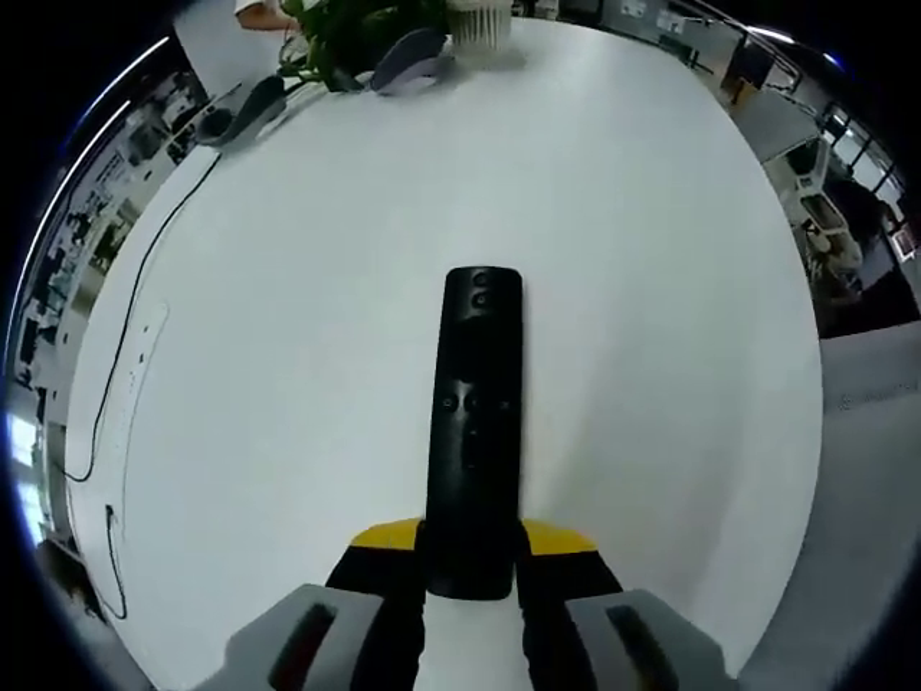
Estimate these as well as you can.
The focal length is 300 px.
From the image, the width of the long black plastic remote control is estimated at 3.6 cm.
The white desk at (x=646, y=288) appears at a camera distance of 15.5 cm.
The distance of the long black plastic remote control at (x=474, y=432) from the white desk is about 13.1 cm.
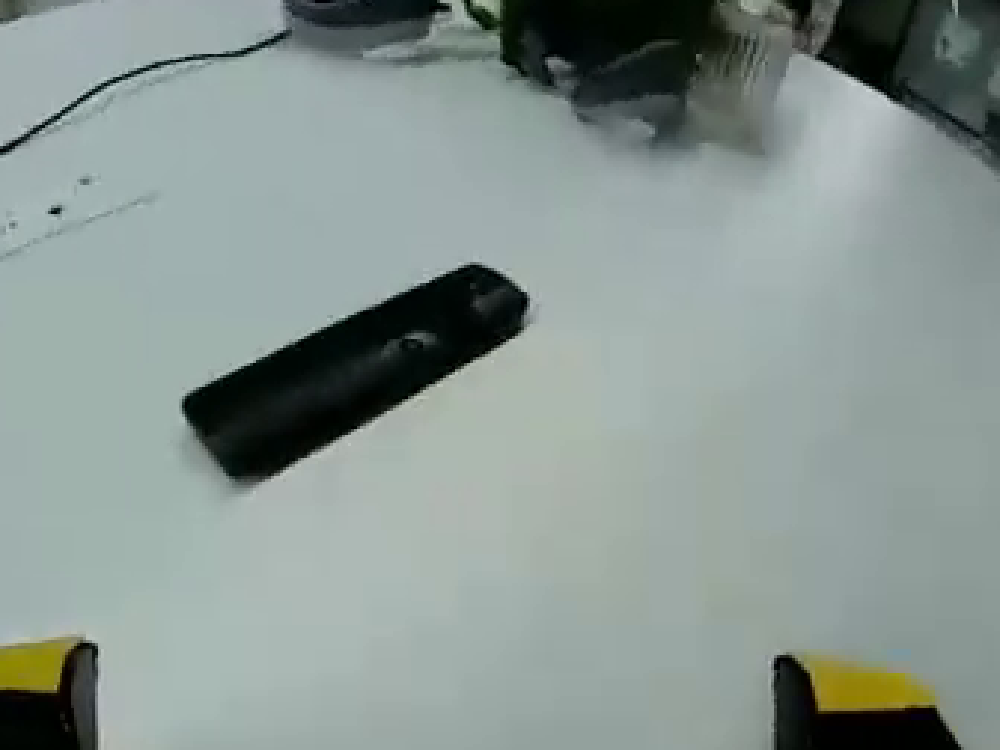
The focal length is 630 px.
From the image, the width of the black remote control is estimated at 4.0 cm.
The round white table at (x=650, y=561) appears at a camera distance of 20.3 cm.
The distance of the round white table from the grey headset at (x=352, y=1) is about 51.1 cm.
